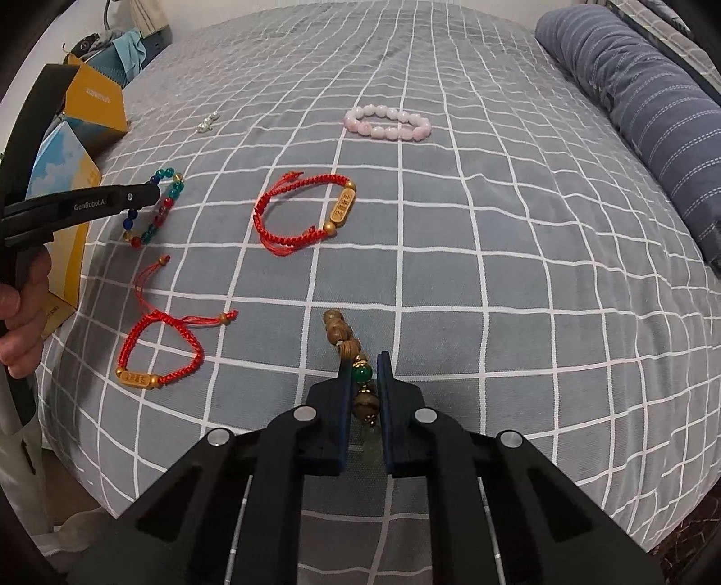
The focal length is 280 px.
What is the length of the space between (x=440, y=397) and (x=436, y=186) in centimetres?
14.1

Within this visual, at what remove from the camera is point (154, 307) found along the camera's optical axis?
0.482 feet

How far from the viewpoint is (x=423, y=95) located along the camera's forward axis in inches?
10.51

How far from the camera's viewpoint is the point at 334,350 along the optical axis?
0.453 ft

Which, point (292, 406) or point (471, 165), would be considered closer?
point (292, 406)

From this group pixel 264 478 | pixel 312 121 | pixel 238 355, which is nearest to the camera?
pixel 264 478

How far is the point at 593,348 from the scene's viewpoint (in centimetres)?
13.4

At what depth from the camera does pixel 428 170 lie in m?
0.193

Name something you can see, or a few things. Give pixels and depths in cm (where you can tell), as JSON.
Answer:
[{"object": "gold tube charm", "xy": [343, 205], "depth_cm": 16.8}, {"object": "wooden-bead bracelet", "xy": [349, 356]}, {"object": "pink bead bracelet", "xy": [388, 123]}]

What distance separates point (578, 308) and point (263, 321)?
0.196 meters

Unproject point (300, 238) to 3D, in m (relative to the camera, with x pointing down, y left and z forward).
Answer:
(-0.032, 0.040, 0.158)

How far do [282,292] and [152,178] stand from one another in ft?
0.550

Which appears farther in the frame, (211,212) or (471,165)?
(471,165)

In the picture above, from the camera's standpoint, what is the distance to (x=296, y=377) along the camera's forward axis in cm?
13.2

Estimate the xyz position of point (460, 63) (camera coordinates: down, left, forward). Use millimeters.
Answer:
(-425, -169, 358)

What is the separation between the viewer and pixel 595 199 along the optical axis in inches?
7.25

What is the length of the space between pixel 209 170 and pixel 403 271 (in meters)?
0.193

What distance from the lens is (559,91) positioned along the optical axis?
0.344 metres
